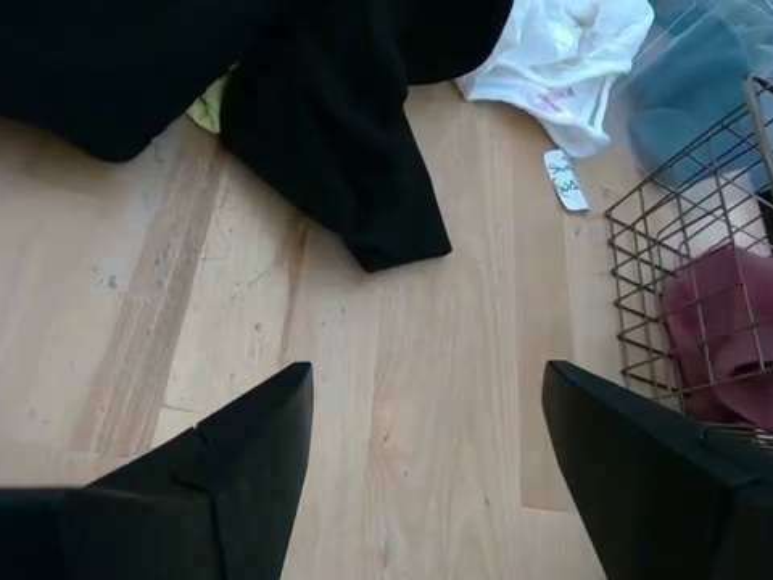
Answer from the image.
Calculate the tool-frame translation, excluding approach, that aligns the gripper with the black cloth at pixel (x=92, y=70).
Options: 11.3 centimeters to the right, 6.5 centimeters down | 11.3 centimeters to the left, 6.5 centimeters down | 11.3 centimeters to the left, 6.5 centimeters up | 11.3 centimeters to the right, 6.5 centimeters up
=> 11.3 centimeters to the left, 6.5 centimeters up
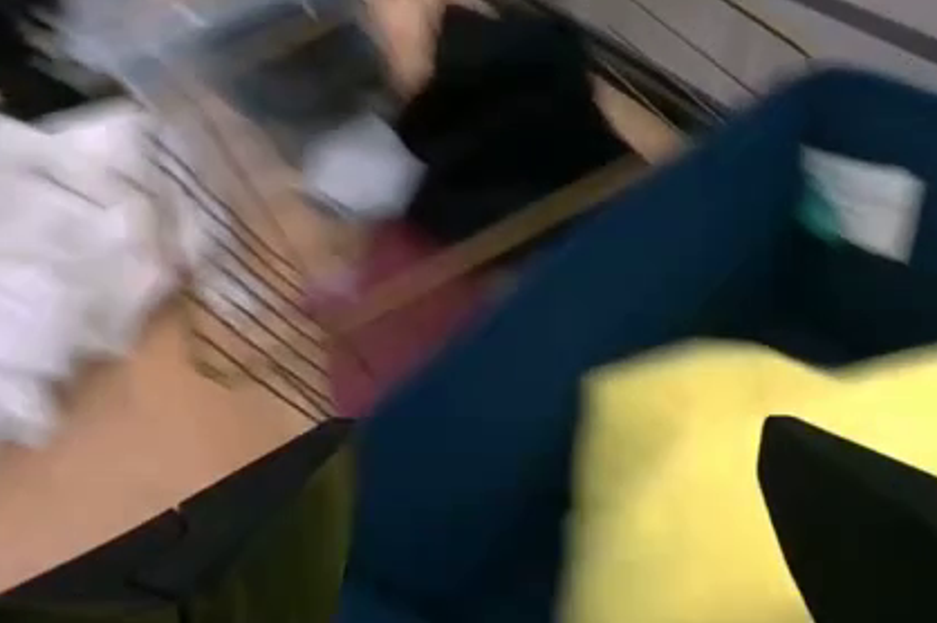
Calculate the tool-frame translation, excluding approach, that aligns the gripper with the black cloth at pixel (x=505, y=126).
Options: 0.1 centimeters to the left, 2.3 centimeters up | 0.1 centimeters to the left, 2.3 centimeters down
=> 0.1 centimeters to the left, 2.3 centimeters up
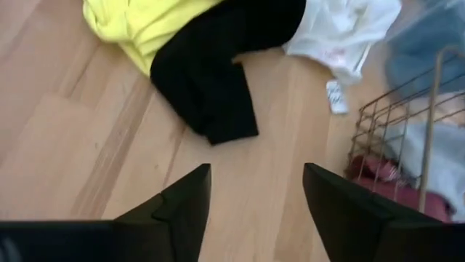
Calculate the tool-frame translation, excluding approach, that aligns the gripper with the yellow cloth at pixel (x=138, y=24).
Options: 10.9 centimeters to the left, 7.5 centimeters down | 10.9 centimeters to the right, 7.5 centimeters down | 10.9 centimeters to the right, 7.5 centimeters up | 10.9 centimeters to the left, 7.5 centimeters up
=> 10.9 centimeters to the left, 7.5 centimeters up
